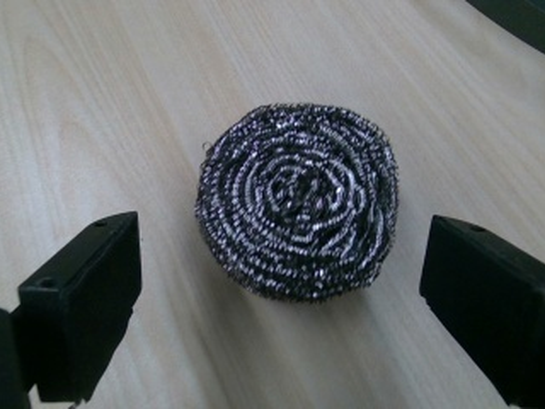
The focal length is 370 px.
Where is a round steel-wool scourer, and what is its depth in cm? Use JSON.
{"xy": [297, 212], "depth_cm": 9.7}
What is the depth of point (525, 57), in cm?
14.8
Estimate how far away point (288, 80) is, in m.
0.148
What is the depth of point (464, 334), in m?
0.079
